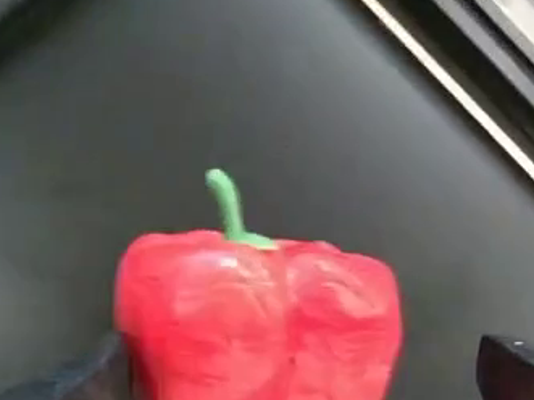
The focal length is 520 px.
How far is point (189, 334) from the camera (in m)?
0.095
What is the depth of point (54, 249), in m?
0.159
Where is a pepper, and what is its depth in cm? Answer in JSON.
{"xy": [258, 316], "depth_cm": 9.6}
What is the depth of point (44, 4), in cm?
16.1
